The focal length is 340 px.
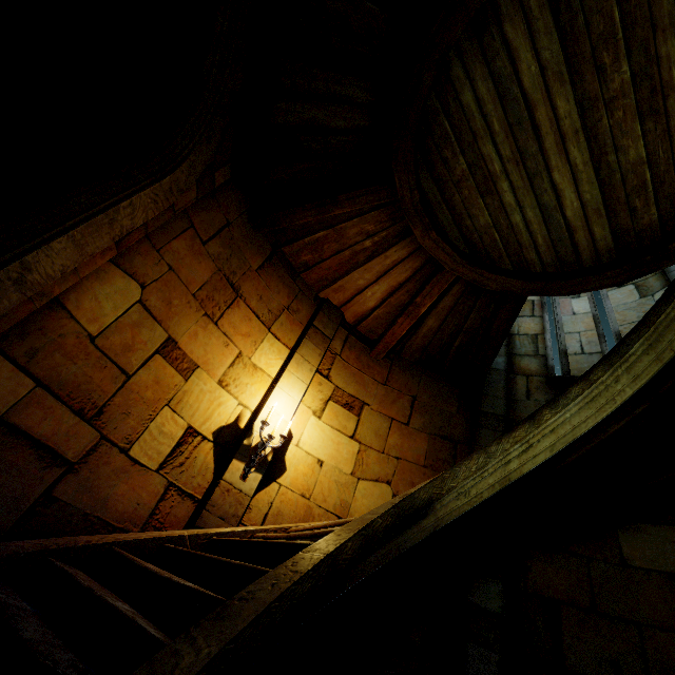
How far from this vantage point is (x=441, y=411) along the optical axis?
6.35 m

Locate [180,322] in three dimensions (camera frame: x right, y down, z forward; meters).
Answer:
(-2.01, -0.20, 4.34)

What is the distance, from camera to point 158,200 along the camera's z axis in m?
3.76

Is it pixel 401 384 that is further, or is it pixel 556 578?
pixel 401 384

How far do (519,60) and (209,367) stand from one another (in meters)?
4.87

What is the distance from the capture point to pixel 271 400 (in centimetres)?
502

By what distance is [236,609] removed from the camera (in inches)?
67.8

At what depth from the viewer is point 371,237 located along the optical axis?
541 cm

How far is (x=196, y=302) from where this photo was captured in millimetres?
4566

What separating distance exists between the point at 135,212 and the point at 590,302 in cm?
870

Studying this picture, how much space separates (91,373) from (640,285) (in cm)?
967

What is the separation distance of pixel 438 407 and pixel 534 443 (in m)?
3.26

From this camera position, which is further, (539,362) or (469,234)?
(539,362)

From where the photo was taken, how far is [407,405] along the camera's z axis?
6344 mm

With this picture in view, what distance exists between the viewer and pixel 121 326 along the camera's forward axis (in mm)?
3703

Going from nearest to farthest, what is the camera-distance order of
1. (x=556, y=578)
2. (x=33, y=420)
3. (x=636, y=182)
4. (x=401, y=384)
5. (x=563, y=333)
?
(x=33, y=420)
(x=636, y=182)
(x=556, y=578)
(x=401, y=384)
(x=563, y=333)

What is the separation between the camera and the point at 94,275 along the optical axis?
3.43 m

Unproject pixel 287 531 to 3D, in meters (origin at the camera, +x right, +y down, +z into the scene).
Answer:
(-0.61, 2.36, 4.12)

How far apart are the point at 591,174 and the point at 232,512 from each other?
5.65m

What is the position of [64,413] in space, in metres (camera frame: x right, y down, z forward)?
(-2.60, 0.73, 3.22)

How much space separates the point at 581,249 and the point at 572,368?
3.25 m

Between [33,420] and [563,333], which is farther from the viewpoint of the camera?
[563,333]

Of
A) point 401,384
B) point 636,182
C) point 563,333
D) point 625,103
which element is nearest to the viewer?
point 625,103
